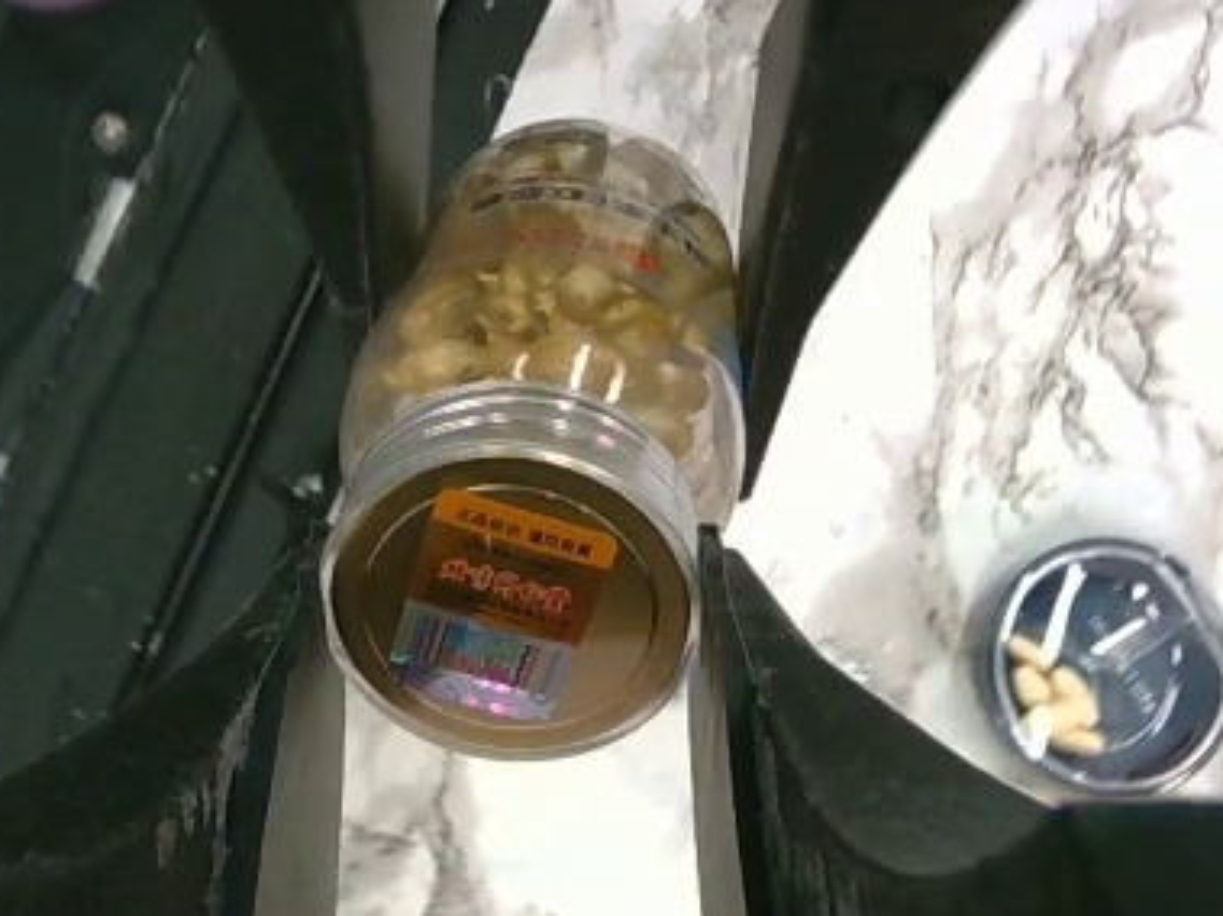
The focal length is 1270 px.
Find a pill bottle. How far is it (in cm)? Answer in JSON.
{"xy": [546, 391], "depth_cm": 13.6}
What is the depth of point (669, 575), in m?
0.13
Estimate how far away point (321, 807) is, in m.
0.13
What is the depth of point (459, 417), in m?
0.13
